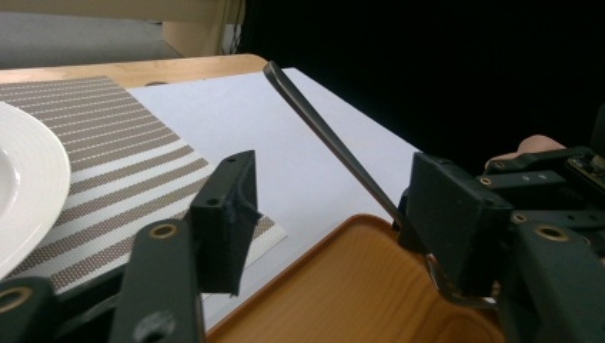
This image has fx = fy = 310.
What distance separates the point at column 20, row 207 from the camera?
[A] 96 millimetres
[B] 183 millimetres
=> B
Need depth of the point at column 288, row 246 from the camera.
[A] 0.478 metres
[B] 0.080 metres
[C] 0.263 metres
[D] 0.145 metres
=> C
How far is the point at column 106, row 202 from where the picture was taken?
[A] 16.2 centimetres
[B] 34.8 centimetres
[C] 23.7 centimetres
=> C
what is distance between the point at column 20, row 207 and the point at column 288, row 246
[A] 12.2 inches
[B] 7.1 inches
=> B
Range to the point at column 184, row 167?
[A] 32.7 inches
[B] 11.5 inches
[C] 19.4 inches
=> B
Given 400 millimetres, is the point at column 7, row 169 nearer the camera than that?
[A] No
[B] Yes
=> B
